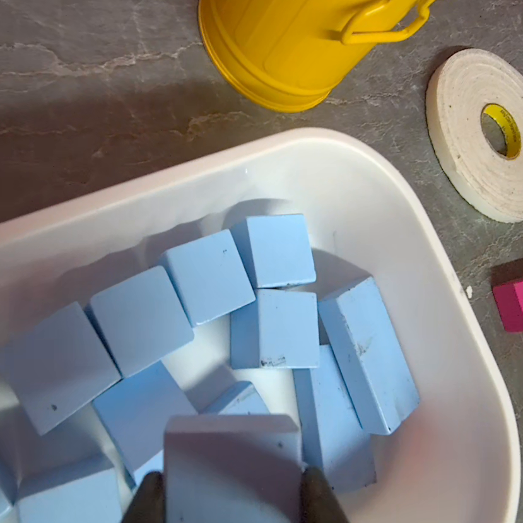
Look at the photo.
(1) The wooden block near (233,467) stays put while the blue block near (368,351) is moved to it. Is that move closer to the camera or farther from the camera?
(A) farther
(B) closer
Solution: B
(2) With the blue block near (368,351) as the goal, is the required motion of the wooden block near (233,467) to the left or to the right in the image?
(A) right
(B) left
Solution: A
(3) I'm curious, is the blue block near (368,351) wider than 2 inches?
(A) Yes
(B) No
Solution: B
